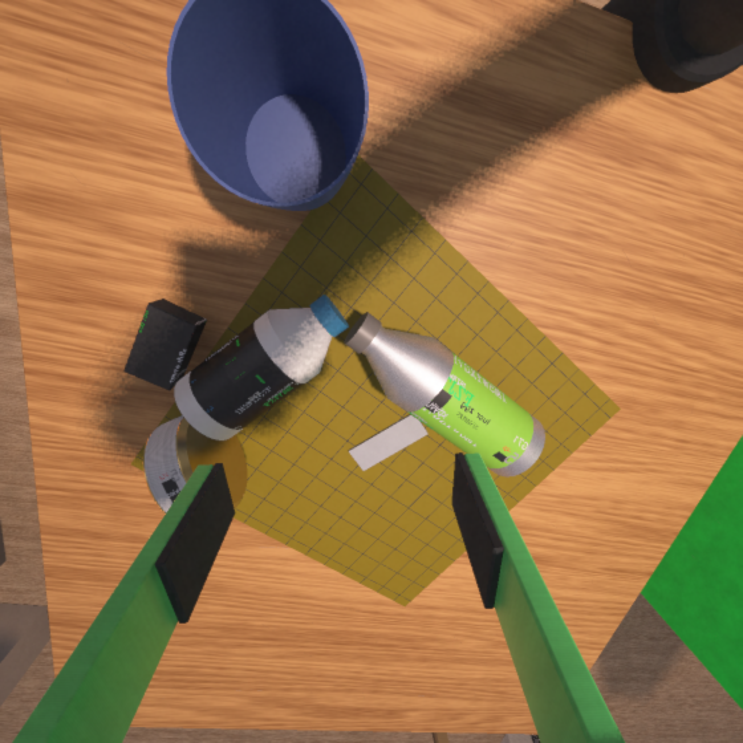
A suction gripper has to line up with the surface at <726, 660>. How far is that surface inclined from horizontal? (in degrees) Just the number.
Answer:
90
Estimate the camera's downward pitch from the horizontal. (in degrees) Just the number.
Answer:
69
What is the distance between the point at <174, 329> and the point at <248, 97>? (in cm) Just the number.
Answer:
16.4
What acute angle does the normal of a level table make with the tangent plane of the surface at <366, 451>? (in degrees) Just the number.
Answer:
89
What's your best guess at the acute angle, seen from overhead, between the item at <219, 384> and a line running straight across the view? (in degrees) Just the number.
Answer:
36
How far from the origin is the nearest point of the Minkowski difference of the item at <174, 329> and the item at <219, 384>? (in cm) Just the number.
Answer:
0.6
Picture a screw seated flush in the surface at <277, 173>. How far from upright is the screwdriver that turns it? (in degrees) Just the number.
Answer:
0
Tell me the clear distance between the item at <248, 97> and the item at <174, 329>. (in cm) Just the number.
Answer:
10.4
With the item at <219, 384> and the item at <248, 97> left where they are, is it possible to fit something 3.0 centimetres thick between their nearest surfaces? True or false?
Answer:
true
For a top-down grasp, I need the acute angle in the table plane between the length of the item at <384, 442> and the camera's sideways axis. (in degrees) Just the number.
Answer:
31
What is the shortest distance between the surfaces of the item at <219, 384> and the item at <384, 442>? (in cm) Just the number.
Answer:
9.1
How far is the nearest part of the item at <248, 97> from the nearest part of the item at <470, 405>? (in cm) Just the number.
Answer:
7.9
